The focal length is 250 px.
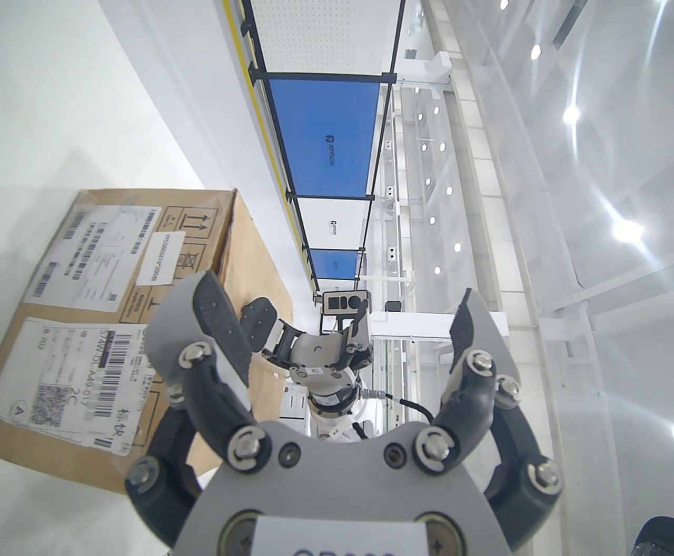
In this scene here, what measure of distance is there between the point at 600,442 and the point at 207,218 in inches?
235.38

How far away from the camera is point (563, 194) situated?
162.90 inches

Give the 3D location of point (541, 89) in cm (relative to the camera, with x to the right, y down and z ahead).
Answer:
(373.0, -358.9, 440.6)

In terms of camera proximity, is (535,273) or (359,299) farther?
(535,273)

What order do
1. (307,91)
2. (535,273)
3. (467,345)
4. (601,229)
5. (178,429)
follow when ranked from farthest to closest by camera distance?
(535,273) > (601,229) > (307,91) > (467,345) > (178,429)

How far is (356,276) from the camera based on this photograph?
537.7cm

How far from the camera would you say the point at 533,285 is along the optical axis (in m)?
5.07

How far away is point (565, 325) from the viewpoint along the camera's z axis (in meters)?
4.38

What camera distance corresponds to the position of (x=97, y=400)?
0.16 meters

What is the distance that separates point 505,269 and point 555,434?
11.082ft

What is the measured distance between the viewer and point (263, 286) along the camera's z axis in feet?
1.05

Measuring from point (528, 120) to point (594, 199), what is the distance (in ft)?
7.69

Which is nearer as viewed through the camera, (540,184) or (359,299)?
(359,299)

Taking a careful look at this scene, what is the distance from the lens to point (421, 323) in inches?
238.80

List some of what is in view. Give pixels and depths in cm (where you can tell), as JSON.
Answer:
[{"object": "labelled cardboard box", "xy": [132, 316], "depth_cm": 18.8}, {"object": "white table", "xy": [42, 158]}]

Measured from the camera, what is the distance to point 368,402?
1.082 feet

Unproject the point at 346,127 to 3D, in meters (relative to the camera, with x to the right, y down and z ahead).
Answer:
(0.022, -1.446, 2.380)

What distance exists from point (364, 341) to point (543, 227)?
5945mm
